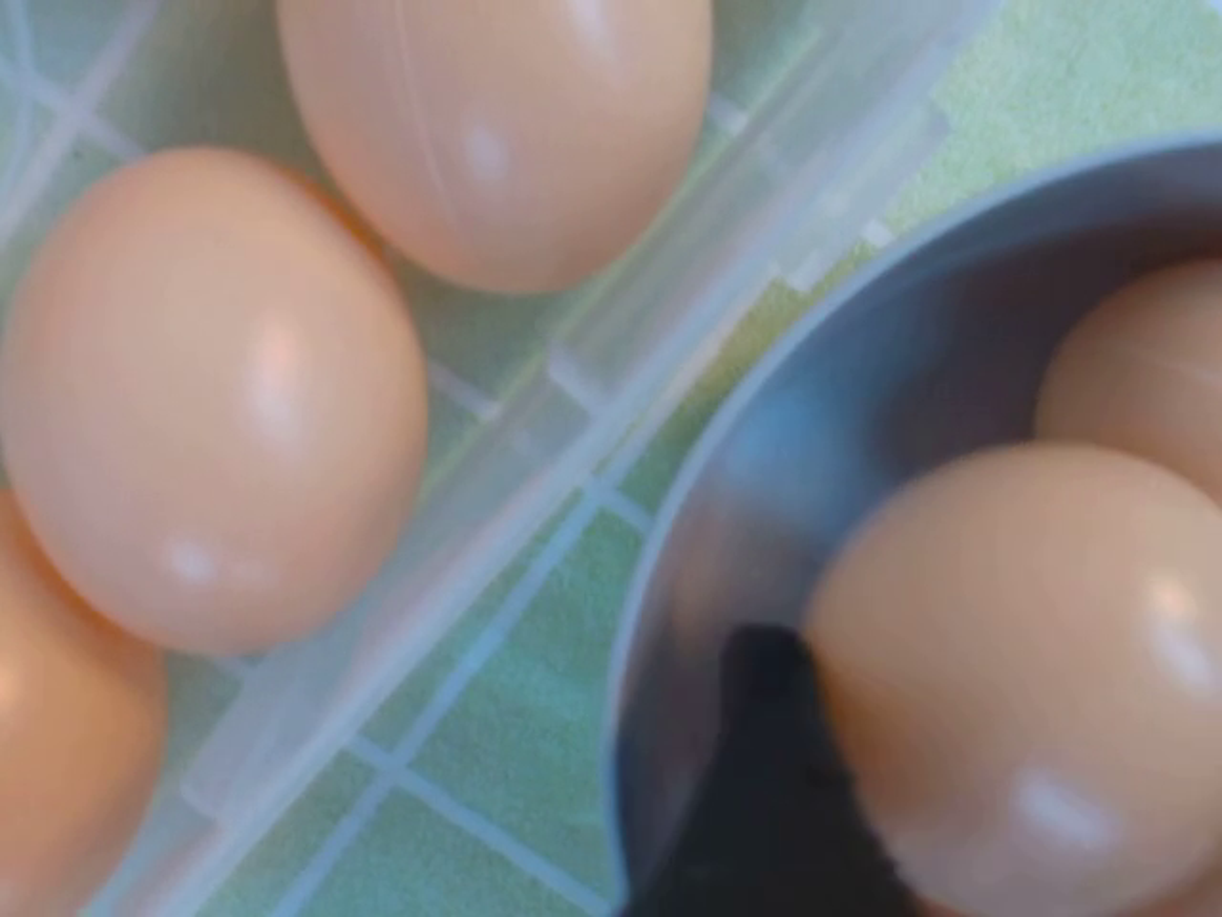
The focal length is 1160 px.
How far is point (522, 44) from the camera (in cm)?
11.2
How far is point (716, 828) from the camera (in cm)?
7.7
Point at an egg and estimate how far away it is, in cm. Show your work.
Pixel: (214, 434)
Opposite edges: (212, 149), (212, 652)
Apparent size = 652 - 149 = 503 px
Physical size: about 5.4 cm
Distance from the camera = focal length * physical size / apparent size = 1160 * 5.4 / 503 = 12.5 cm
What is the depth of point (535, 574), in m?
0.16
